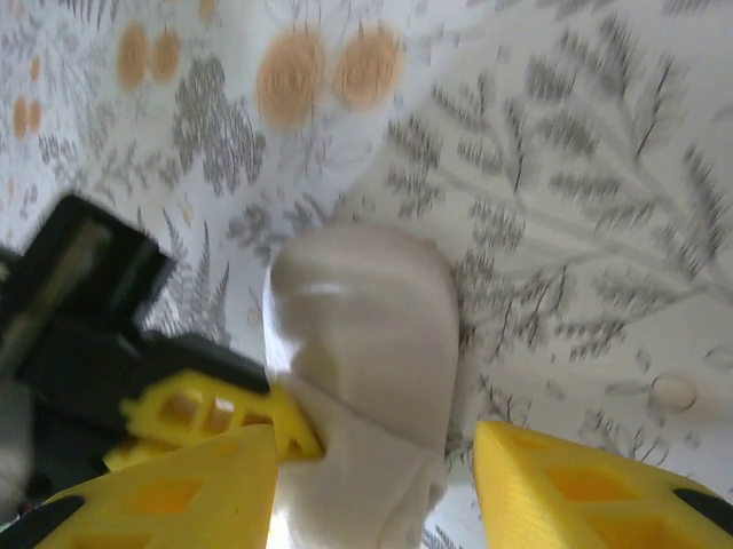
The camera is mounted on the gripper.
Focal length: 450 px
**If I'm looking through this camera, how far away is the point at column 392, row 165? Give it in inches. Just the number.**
6.2

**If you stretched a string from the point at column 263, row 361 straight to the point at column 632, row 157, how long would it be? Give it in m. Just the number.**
0.161

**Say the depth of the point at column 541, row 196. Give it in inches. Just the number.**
5.0

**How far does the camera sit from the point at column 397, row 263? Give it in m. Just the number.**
0.151

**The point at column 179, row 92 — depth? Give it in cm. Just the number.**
23.8

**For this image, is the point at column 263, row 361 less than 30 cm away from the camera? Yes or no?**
Yes

